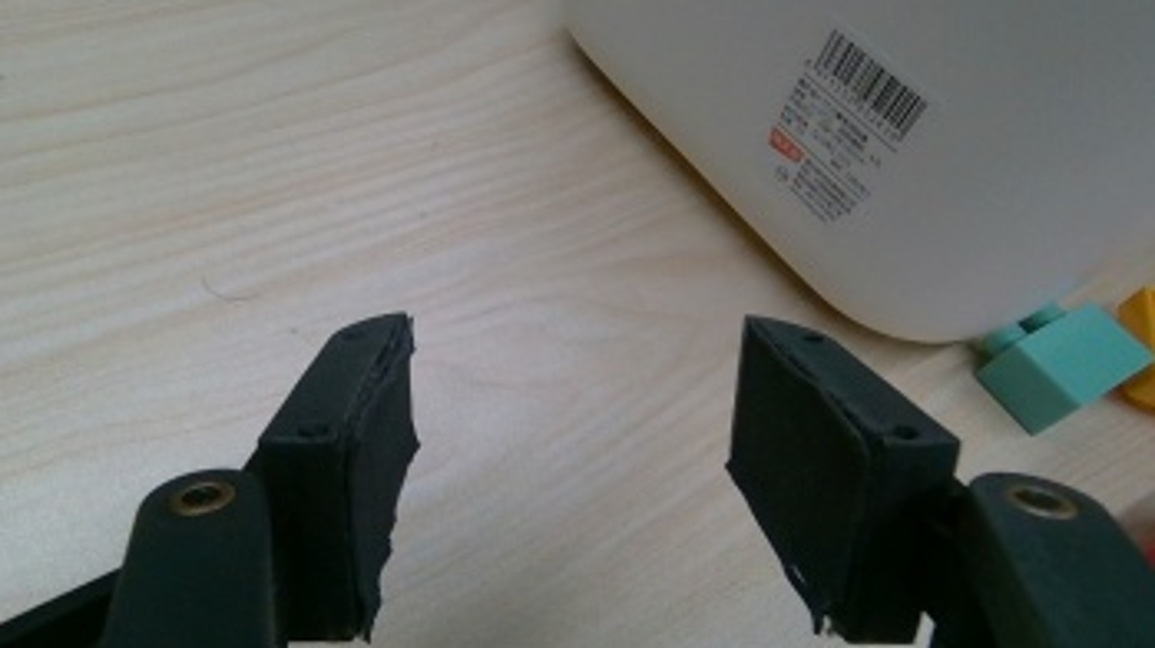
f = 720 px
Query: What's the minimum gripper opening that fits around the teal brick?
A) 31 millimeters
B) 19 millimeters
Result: B)
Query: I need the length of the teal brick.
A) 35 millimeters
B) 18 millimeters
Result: A)
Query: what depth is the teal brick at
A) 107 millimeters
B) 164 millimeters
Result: B)
